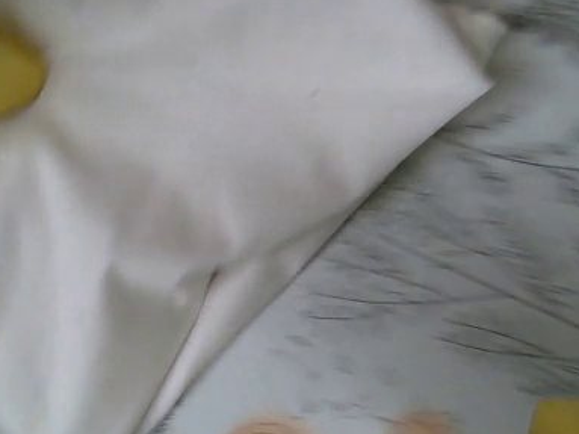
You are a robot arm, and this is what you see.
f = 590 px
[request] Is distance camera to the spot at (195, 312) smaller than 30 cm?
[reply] yes
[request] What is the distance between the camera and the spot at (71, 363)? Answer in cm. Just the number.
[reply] 20.0
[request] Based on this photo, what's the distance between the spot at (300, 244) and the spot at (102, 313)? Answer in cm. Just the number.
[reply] 7.6
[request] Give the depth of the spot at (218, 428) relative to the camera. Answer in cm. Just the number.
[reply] 20.7
